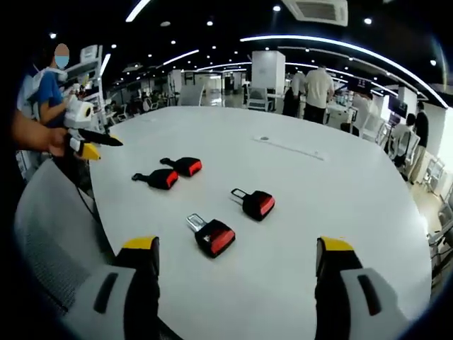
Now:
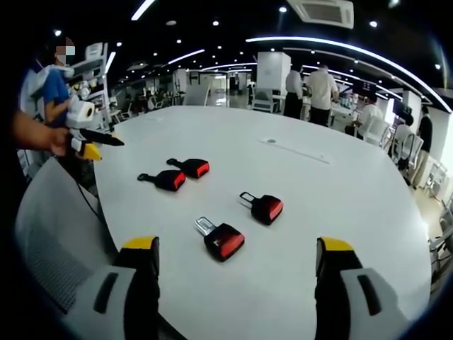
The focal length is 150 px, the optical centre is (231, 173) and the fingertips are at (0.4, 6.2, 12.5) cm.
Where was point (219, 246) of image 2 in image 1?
[209, 241]
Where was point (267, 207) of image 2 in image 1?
[258, 202]
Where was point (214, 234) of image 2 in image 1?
[204, 230]
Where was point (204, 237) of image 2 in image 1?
[195, 234]
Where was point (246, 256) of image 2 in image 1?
[238, 252]
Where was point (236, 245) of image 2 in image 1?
[226, 241]
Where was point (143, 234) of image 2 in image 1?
[142, 234]
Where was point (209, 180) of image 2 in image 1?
[202, 178]
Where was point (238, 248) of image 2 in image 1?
[228, 244]
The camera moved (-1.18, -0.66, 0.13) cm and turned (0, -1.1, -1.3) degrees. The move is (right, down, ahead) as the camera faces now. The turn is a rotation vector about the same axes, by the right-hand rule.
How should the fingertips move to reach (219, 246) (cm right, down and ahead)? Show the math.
Match in image 1: (209, 241)
Lens distortion: small
Corrected for the turn = (209, 241) rotated by (0, 1.1, 1.3) degrees = (210, 240)
Disparity in x = 210 − 219 = -9 px, too small to triangulate
Depth ≈ 19.7 cm
Right of the camera ≈ -1.8 cm
Down from the camera ≈ 10.5 cm
Offset = (right, down, depth) − fingertips = (-1.8, 10.5, 19.7) − (0.4, 6.2, 12.5) = (-2.2, 4.3, 7.2) cm
Between the fingers? no
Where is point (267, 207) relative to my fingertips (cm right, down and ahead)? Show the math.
Match in image 1: (258, 202)
Lens distortion: small
Corrected for the turn = (258, 202) rotated by (0, 1.1, 1.3) degrees = (260, 203)
Disparity in x = 260 − 267 = -7 px, too small to triangulate
Depth ≈ 25.8 cm
Right of the camera ≈ 6.3 cm
Down from the camera ≈ 6.1 cm
Offset = (right, down, depth) − fingertips = (6.3, 6.1, 25.8) − (0.4, 6.2, 12.5) = (5.9, -0.1, 13.3) cm
Between the fingers? no
